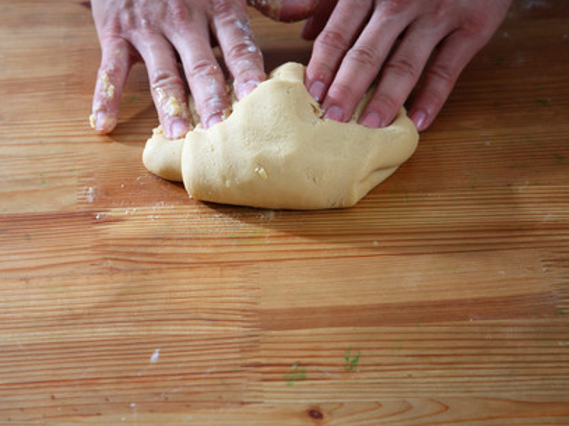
### I'd like the distance from the camera to the dough @ (283, 152).
25.5 inches

### What is the longest dimension of the dough @ (283, 152)?
7.9 inches

